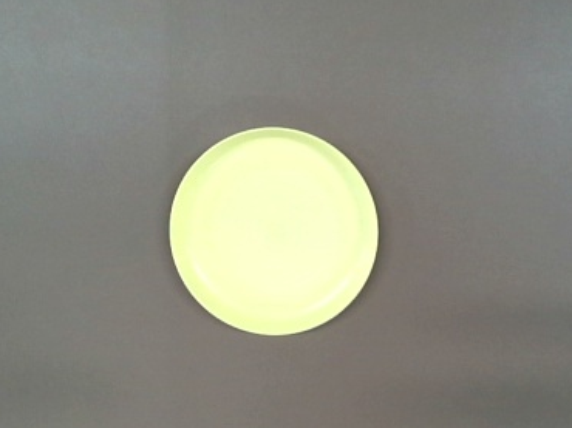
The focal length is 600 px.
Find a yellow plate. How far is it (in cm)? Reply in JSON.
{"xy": [272, 230], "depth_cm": 54.6}
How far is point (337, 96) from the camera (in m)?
0.522
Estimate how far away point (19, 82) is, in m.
0.526
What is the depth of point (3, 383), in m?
0.591
